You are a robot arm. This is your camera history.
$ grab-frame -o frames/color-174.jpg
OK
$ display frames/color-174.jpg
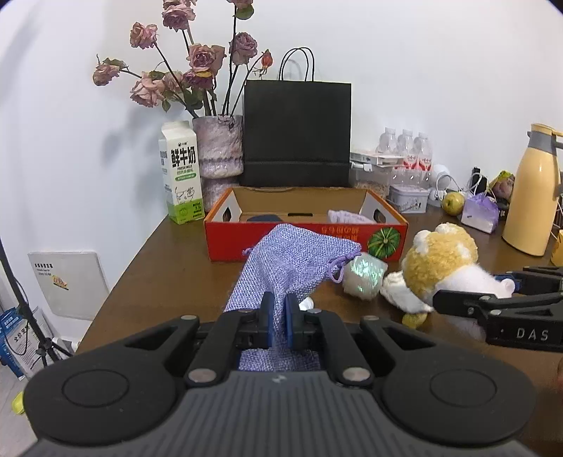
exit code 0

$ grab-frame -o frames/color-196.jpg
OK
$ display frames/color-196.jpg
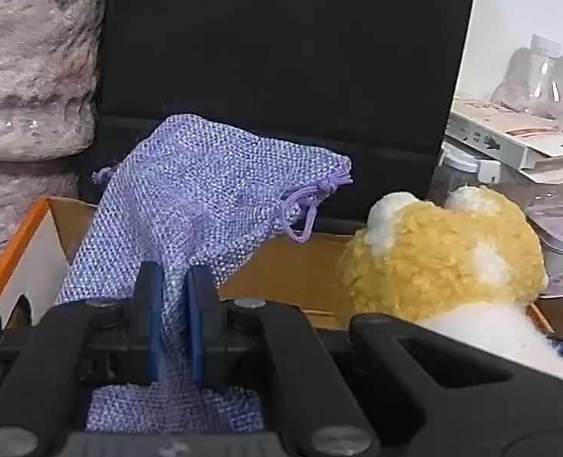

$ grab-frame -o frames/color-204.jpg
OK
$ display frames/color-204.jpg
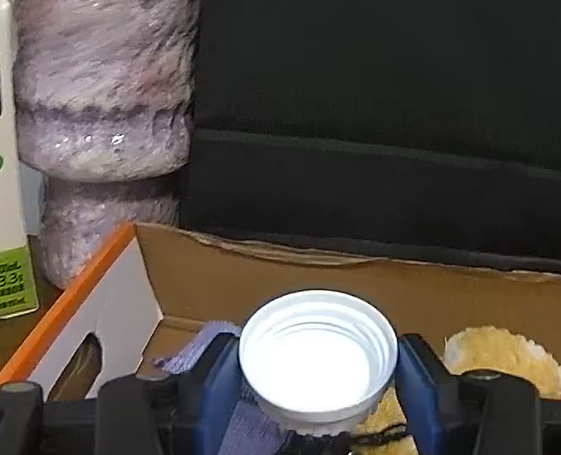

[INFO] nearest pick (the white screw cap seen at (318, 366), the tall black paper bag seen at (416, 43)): The white screw cap.
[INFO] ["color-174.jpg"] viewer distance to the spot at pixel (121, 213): 0.714 m.
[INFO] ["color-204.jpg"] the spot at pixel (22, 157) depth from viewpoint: 0.357 m.
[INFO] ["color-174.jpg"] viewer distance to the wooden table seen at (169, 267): 0.400 m.
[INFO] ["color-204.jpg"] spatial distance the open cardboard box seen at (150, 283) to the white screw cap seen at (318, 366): 0.246 m.
